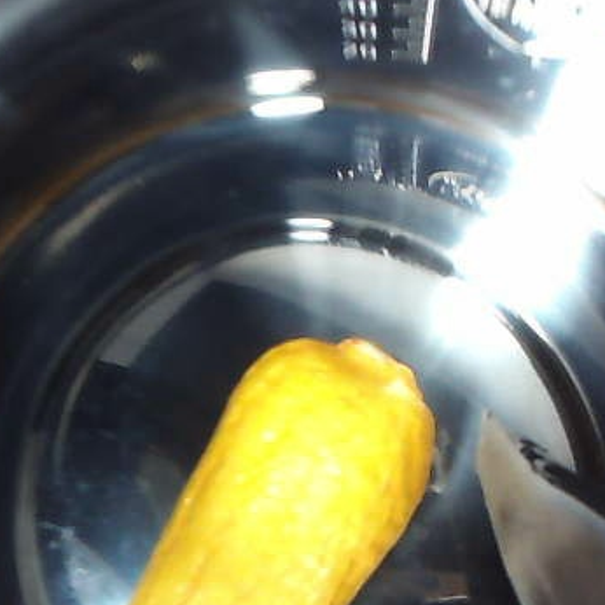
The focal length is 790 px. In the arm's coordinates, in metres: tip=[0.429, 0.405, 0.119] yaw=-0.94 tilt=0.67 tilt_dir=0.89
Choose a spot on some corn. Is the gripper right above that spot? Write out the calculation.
Corn: pixel (282, 523)
Spot straight below the gripper: (228, 458)
Error right in the image ≈ 0.010 m
Error up in the image ≈ -0.011 m
Image right, in the arm's axes = (cos(yaw), sin(yaw)) = (cos(-0.94), sin(-0.94)) = (0.590, -0.808)
Image up, in the arm's axes = (-sin(yaw), cos(yaw)) = (0.808, 0.590)
Move = error right * image right + error up * image up = 0.010 * (0.590, -0.808) + (-0.011) * (0.808, 0.590) = (-0.003, -0.015) m
New position = tip + move = (0.429, 0.405) + (-0.003, -0.015) = (0.426, 0.390) m
Distance to move = sqrt((-0.003)^2 + (-0.015)^2) = 0.015 m
Lined up (within 0.02 m)? 0.015 < 0.02, so yes
